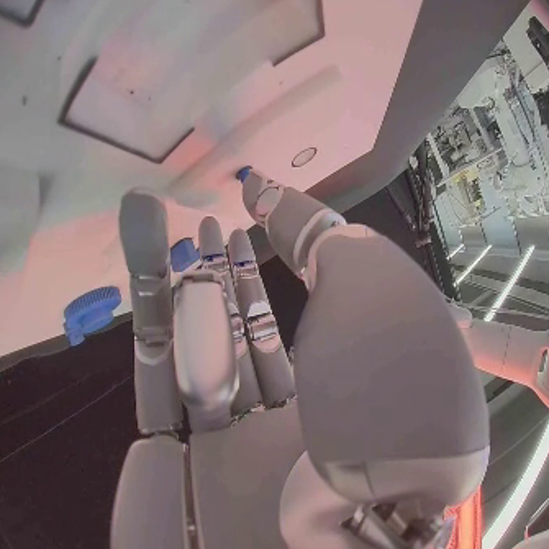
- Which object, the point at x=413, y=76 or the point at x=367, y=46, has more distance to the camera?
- the point at x=413, y=76
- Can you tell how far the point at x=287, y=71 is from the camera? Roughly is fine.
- 8 centimeters
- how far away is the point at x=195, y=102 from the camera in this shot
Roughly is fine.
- 6 centimeters
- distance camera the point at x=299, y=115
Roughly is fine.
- 12 centimeters
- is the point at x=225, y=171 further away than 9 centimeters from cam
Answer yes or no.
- yes
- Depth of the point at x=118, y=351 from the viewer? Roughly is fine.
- 70 centimeters
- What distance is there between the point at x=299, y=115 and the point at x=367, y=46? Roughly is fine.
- 5 centimeters
